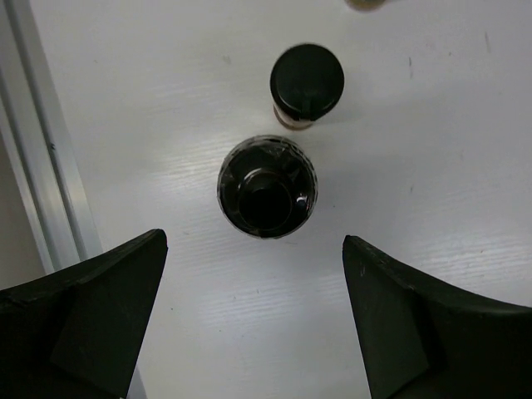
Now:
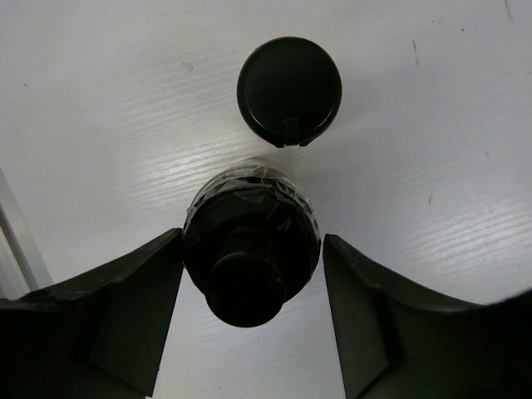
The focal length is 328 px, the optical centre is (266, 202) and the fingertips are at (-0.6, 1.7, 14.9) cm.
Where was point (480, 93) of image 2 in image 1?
[460, 105]
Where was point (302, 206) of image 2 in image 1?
[308, 163]
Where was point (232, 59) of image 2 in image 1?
[263, 57]
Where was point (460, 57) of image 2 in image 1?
[446, 75]
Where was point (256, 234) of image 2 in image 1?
[273, 176]
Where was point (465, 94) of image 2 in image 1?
[448, 105]
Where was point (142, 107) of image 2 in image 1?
[185, 89]
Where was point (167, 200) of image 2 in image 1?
[197, 166]
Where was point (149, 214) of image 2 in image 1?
[180, 176]
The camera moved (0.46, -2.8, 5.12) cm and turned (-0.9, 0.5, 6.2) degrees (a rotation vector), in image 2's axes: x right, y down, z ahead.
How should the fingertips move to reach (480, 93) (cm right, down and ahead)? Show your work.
Match in image 1: (460, 105)
Lens distortion: small
With the camera's turn undone = (460, 105) rotated by (0.9, -0.5, -6.2) degrees = (445, 80)
Disparity in x = 445 - 480 = -35 px
Pixels from centre = 445 - 266 = 179 px
Depth = (focal length * move right - pixels from centre * move ahead) / disparity = (328 * 0.46 - 179 * 5.12) / (-35) = (150.88 - 916.48) / (-35) = -765.6 / (-35) = 21.9 cm
Right of the camera ≈ 14.5 cm
Down from the camera ≈ -7.4 cm
Offset = (right, down, depth) - fingertips = (14.5, -7.4, 21.9) - (-0.6, 1.7, 14.9) = (15.1, -9.1, 7.0) cm
Would the fingertips close on that exact spot? no
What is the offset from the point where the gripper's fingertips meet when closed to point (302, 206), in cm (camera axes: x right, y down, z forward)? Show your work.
Match in image 1: (308, 163)
Lens distortion: small
With the camera's turn undone = (308, 163) rotated by (0.9, -0.5, -6.2) degrees = (300, 154)
Disparity in y = 154 - 206 = -52 px
Pixels from centre = 154 - 202 = -48 px
Depth = (focal length * move down - pixels from centre * move ahead) / disparity = (328 * (-2.8) - (-48) * 5.12) / (-52) = (-918.4 - (-245.76)) / (-52) = -672.64 / (-52) = 12.9 cm
Right of the camera = (x - centre x) * depth / focal length = (302 - 266) * 12.9 / 328 = 1.4 cm
Down from the camera = (y - centre y) * depth / focal length = (206 - 202) * 12.9 / 328 = 0.2 cm
Offset = (right, down, depth) - fingertips = (1.4, 0.2, 12.9) - (-0.6, 1.7, 14.9) = (2.0, -1.5, -2.0) cm
Would the fingertips close on that exact spot? no
